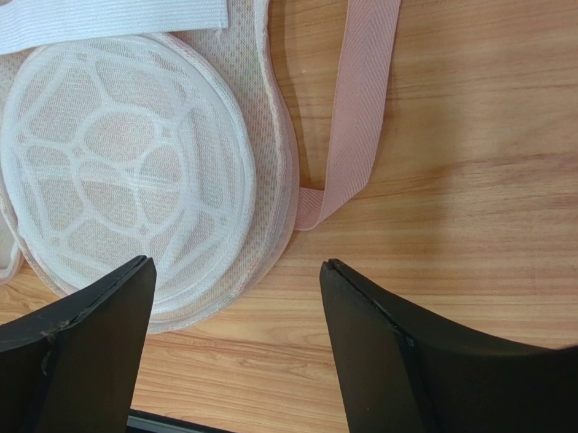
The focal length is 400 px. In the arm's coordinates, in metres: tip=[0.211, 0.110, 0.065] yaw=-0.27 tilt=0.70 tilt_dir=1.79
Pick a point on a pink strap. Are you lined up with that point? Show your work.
Pink strap: at (363, 115)
Where the gripper would land if it went straight down: (265, 237)
Offset right in the image ≈ 0.037 m
Offset up in the image ≈ 0.054 m
Image right, in the arm's axes = (cos(yaw), sin(yaw)) = (cos(-0.27), sin(-0.27)) = (0.964, -0.267)
Image up, in the arm's axes = (-sin(yaw), cos(yaw)) = (0.267, 0.964)
Move = offset right · image right + offset up · image up = 0.037 · (0.964, -0.267) + 0.054 · (0.267, 0.964) = (0.050, 0.042) m
Goal = tip + move = (0.211, 0.110) + (0.050, 0.042) = (0.261, 0.152) m
Length of the move = √(0.050² + 0.042²) = 0.065 m
Lined up (within 0.02 m)? 0.065 ≥ 0.02, so no
